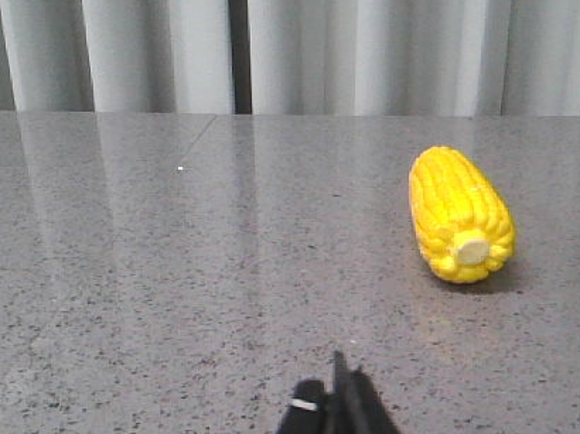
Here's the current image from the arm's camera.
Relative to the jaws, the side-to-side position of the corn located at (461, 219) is 2.6 in right.
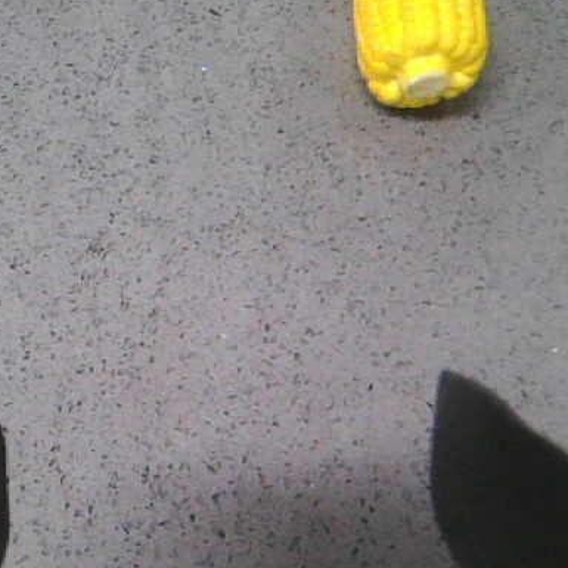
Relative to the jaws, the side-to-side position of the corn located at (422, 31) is 3.0 in right.
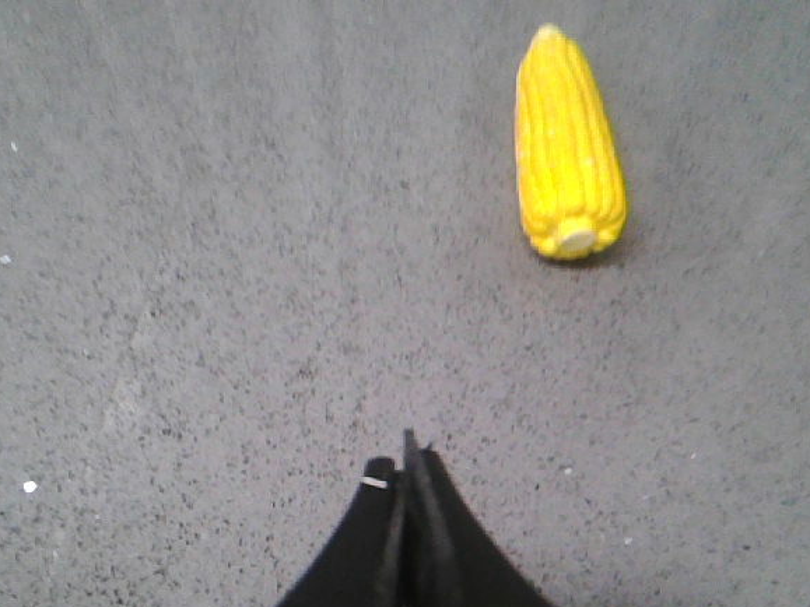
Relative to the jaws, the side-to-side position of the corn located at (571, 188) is 3.1 in right.
